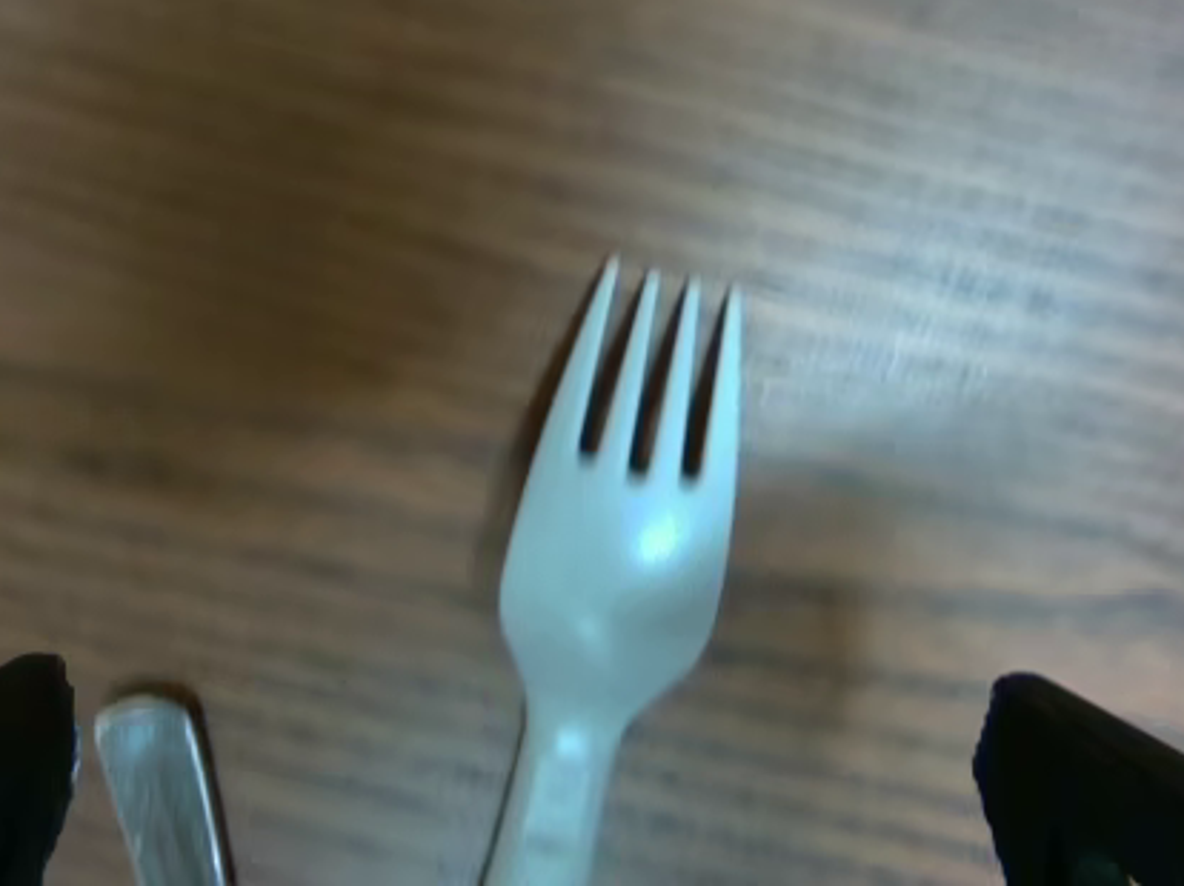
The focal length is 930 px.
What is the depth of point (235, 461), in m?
0.124
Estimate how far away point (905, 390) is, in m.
0.117
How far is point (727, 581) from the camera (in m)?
0.122
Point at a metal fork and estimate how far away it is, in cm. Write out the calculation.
Pixel: (616, 567)
Edges: (508, 562), (715, 608)
Size in the image = √((715 − 508)² + (608 − 562)²) = 212 px
Real size ≈ 2.7 cm
Depth = focal length × real size / size in the image = 930 × 2.7 / 212 = 11.8 cm
